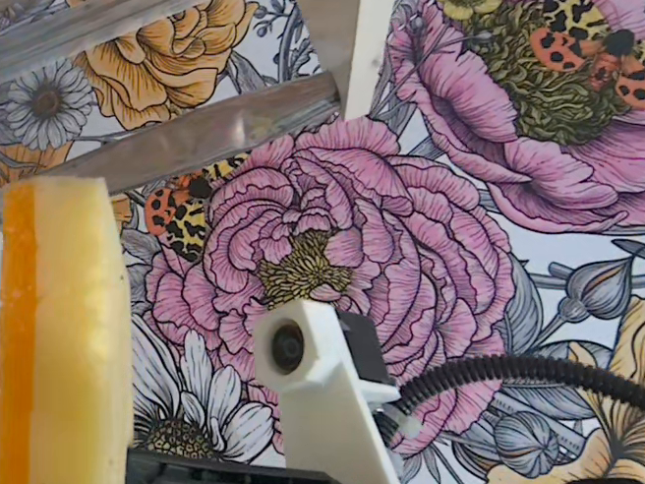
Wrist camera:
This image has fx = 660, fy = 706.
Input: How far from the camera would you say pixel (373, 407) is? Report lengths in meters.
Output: Close to 0.291 m.
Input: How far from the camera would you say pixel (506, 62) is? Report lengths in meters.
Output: Close to 0.805 m.
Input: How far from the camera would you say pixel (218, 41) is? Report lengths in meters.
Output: Close to 0.817 m.
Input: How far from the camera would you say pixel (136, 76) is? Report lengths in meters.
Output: Close to 0.809 m.
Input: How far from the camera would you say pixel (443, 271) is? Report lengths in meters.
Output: Close to 0.760 m.
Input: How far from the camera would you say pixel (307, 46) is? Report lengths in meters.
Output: Close to 0.812 m.
